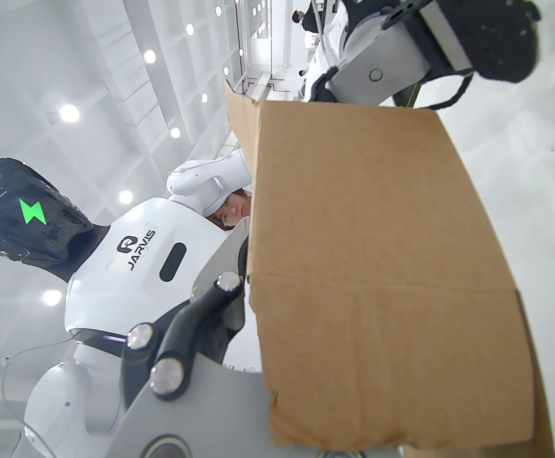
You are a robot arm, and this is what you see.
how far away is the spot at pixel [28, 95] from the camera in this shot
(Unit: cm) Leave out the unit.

274.7

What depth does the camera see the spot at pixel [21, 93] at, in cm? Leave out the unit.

266.2

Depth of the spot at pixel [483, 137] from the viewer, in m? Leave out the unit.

0.312

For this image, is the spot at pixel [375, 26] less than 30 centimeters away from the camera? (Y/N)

Y

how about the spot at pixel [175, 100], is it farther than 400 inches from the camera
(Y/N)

N

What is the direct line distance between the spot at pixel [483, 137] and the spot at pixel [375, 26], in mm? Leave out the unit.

274

